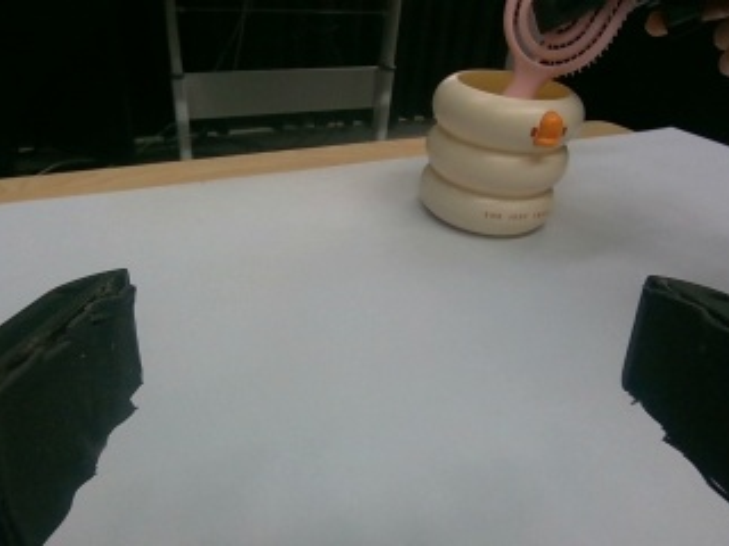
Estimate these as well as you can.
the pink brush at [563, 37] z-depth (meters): 0.31
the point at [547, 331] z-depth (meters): 0.28
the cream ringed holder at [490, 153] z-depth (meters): 0.33
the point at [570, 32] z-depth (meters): 0.31
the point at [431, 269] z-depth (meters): 0.32
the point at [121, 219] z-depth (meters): 0.33
